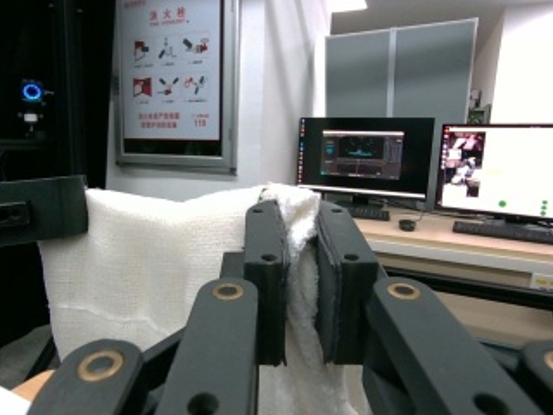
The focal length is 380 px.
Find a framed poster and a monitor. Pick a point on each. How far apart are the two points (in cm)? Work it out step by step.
Framed poster: pixel (177, 33), depth ≈ 154.4 cm
Monitor: pixel (522, 172), depth ≈ 141.1 cm
Difference in the image plane ≈ 145.9 cm
Depth difference = 154.4 - 141.1 = 13.3 cm
Total distance = sqrt(difference in the image plane^2 + depth difference^2) = sqrt(145.9^2 + 13.3^2) = 146.5 cm
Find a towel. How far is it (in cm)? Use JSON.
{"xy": [128, 272], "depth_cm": 14.3}
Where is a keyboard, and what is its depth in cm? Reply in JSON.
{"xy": [483, 229], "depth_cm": 138.5}
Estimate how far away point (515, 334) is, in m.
1.22
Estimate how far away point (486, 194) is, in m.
1.49
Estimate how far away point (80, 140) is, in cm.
149.8
